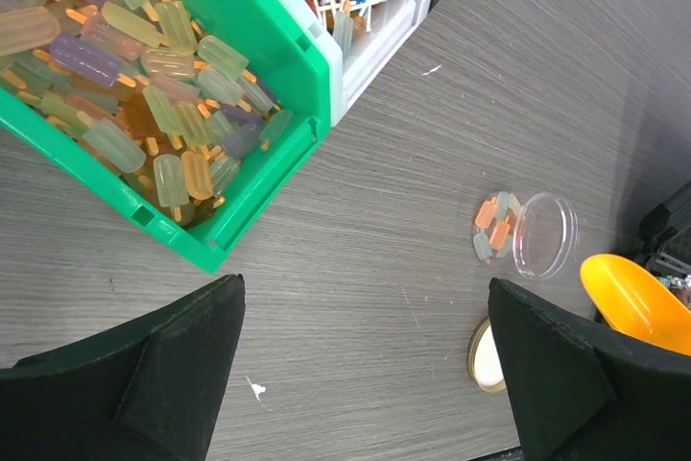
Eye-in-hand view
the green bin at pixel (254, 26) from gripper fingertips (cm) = 14.6
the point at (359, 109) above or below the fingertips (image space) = above
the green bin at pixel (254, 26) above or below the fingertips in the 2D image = above
